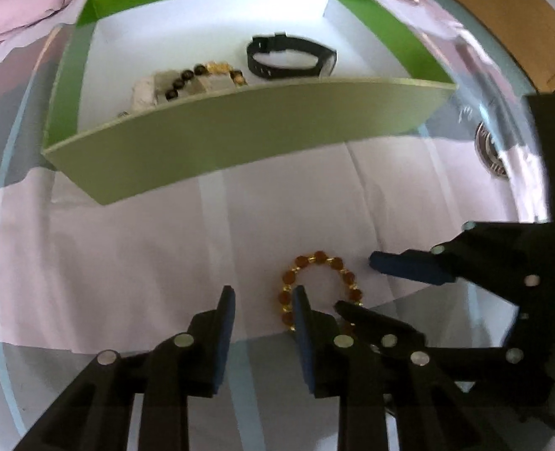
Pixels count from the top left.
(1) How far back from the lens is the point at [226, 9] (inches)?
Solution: Roughly 8.0 inches from the viewpoint.
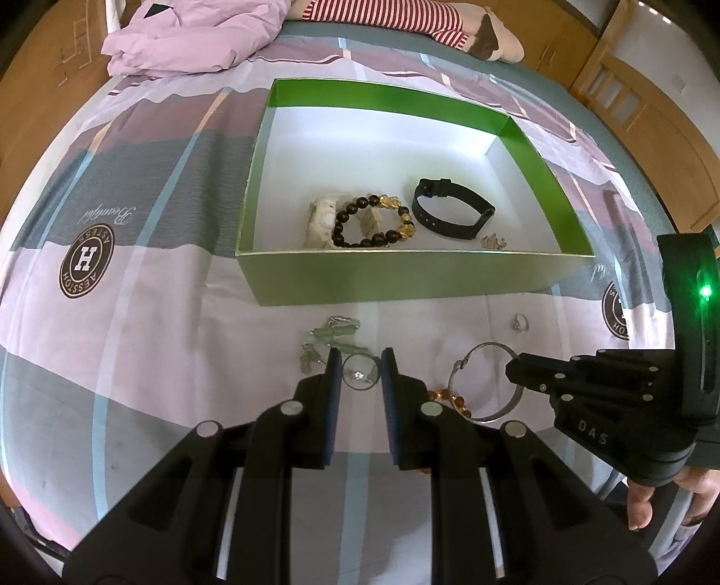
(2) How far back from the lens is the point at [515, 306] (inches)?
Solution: Roughly 8.9 inches from the viewpoint.
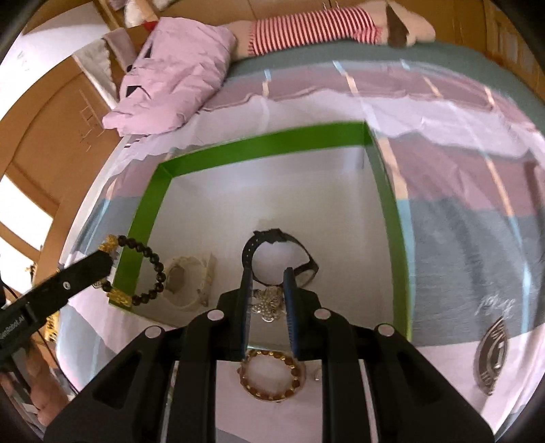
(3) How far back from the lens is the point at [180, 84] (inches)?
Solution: Roughly 18.5 inches from the viewpoint.
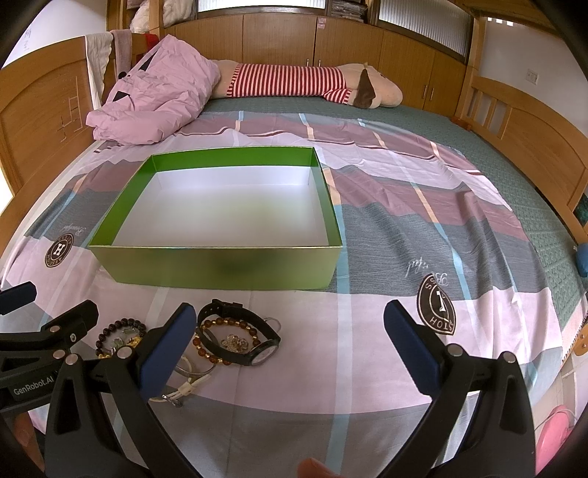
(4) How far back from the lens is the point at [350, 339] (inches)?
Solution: Roughly 8.2 inches from the viewpoint.
